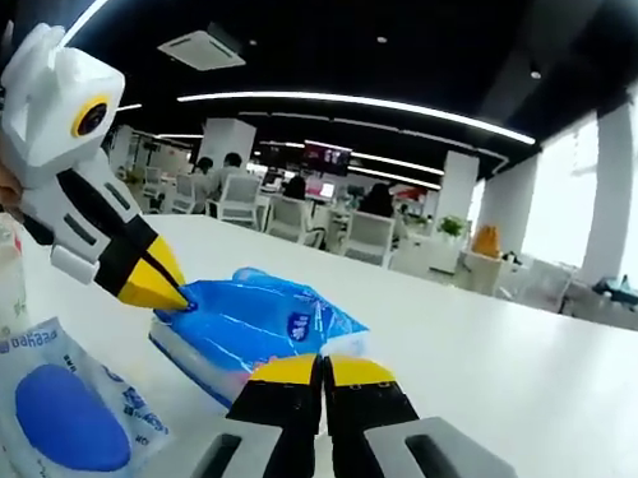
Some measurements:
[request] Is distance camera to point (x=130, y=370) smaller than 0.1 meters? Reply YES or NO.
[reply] NO.
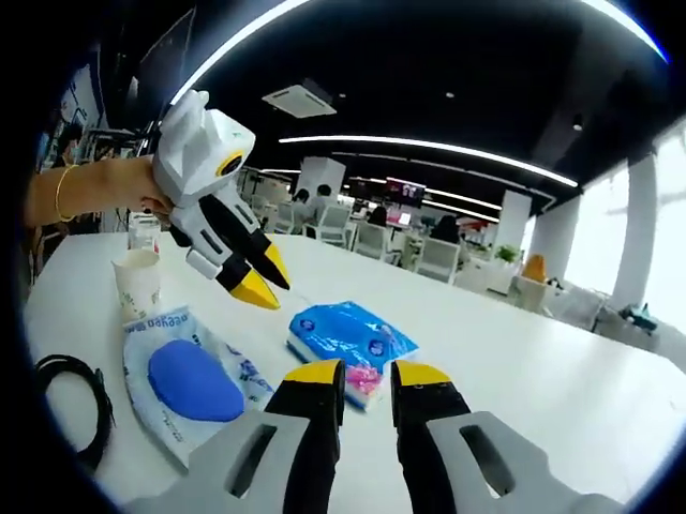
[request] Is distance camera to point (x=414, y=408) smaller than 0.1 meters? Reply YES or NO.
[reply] YES.
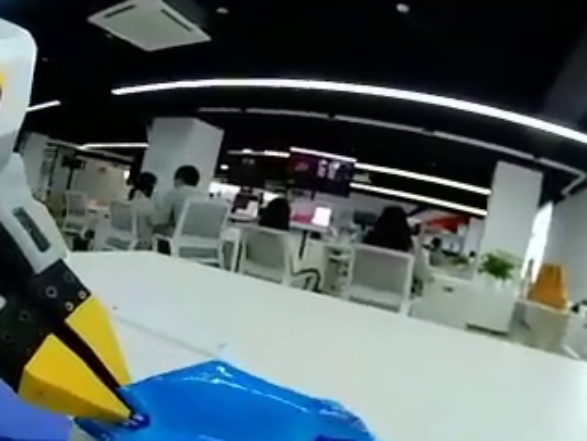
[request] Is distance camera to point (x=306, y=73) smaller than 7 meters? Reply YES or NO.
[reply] YES.
